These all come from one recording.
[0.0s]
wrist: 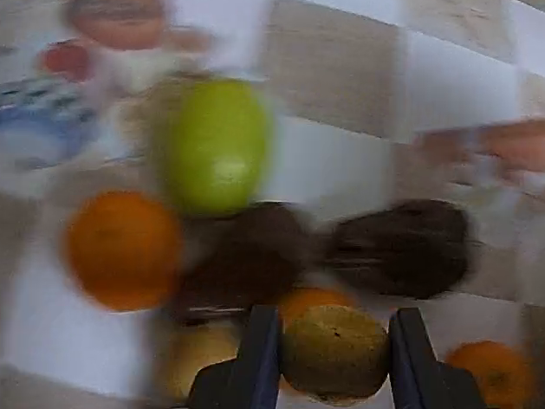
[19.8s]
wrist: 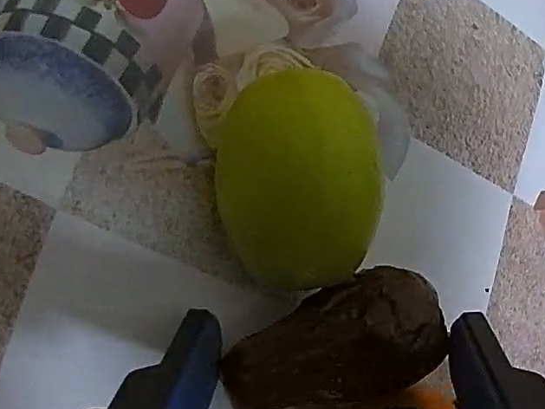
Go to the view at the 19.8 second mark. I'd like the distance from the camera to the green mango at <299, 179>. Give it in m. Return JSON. {"estimate_m": 0.108}
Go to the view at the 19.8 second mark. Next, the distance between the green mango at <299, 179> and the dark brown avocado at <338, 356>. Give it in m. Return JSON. {"estimate_m": 0.041}
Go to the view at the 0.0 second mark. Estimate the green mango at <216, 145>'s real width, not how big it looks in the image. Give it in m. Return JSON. {"estimate_m": 0.038}
